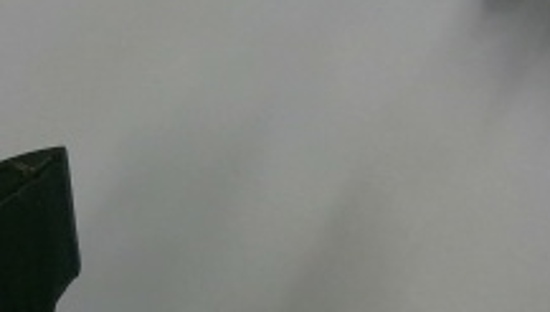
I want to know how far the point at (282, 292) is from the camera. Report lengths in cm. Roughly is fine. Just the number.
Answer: 23
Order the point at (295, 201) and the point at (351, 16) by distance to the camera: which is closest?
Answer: point at (295, 201)
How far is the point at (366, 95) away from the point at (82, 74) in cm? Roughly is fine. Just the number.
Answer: 15
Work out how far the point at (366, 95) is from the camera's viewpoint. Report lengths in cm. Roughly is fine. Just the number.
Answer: 28
